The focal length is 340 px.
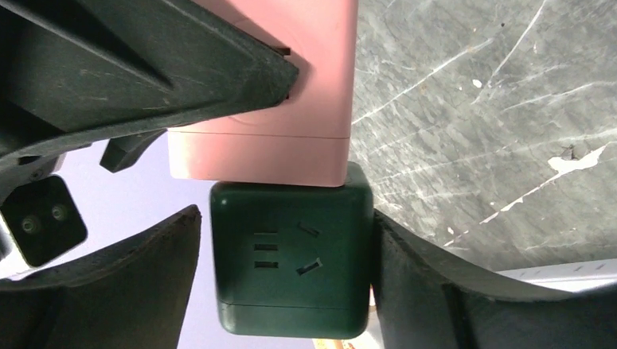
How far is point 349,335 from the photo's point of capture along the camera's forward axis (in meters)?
0.121

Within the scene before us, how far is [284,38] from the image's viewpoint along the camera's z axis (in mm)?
100

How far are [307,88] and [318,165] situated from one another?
0.024 metres

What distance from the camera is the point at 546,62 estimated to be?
0.214 meters

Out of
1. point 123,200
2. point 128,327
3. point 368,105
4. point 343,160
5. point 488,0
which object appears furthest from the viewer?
point 123,200

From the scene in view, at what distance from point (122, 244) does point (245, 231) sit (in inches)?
1.46

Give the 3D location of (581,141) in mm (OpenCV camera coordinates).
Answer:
(165, -20, 211)

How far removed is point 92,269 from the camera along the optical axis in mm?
77

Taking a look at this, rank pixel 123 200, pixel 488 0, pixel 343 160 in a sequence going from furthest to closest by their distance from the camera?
pixel 123 200 → pixel 488 0 → pixel 343 160

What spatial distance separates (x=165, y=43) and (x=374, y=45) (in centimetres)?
28.9

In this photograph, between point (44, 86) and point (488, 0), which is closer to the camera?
point (44, 86)

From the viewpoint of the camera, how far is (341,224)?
0.112 meters

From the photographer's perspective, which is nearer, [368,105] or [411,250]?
[411,250]

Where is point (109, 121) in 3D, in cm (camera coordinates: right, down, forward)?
(-6.0, -1.6, 10.1)

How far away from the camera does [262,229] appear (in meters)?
0.113

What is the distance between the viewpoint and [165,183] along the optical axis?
77.2 cm

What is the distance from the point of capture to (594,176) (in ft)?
0.692

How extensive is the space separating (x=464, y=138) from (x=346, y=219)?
0.702 ft

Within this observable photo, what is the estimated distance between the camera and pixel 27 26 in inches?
3.71

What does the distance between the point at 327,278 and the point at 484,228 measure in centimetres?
23.1

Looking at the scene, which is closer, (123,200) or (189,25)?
(189,25)

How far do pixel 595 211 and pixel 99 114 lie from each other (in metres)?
0.270

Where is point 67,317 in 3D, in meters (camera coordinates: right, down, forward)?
(-0.044, 0.026, 0.061)
